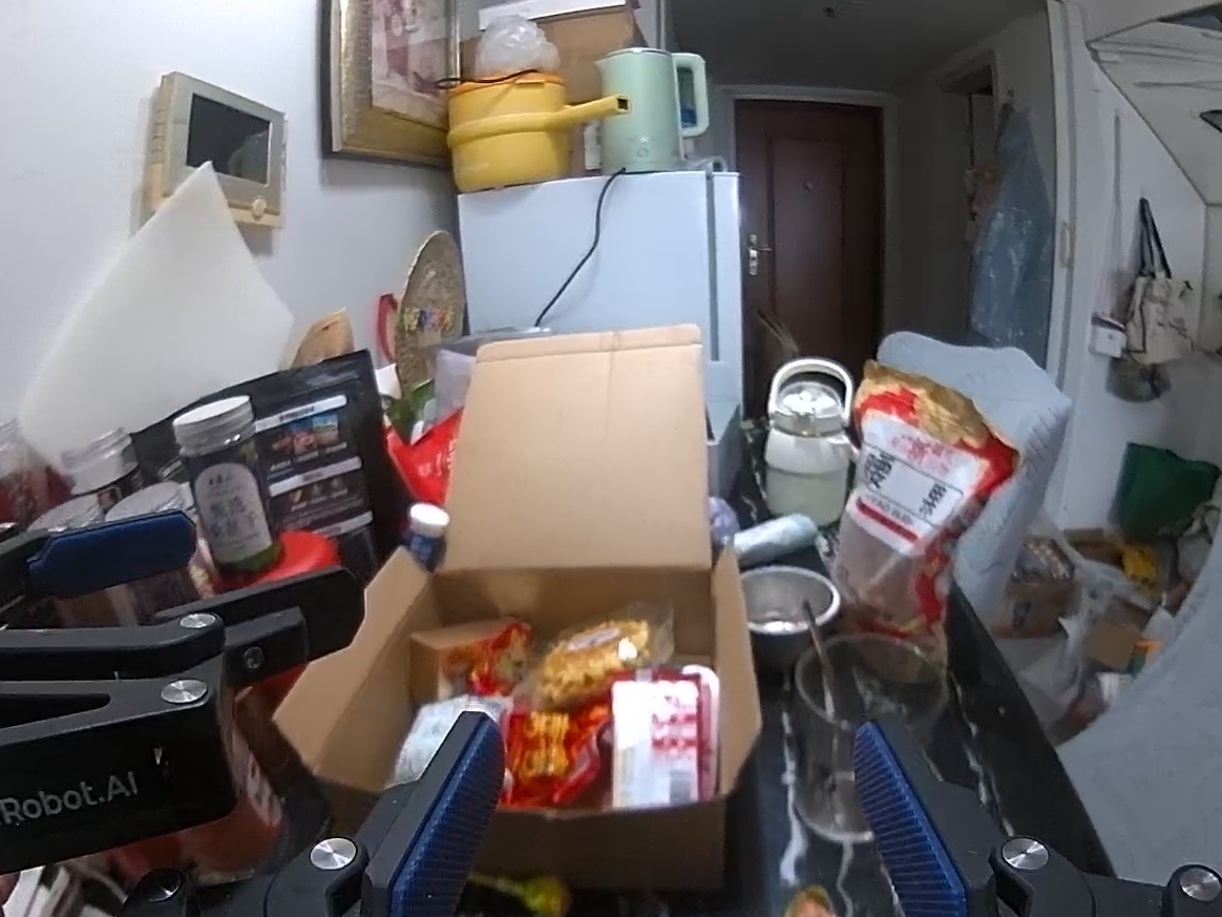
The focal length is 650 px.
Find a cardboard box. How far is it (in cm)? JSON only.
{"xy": [578, 451], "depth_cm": 55.7}
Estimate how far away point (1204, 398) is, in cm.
169.8
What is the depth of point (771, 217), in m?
3.558
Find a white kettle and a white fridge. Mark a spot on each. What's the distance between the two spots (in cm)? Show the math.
White kettle: at (806, 455), depth ≈ 71.2 cm
White fridge: at (667, 246), depth ≈ 105.4 cm
Offset across the image ≈ 46.0 cm
Depth offset = 105.4 − 71.2 = 34.2 cm
Distance = √(offset across the image² + depth offset²) = √(46.0² + 34.2²) = 57.3 cm
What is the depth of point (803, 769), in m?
0.355
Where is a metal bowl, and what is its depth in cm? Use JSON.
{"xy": [777, 592], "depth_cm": 57.8}
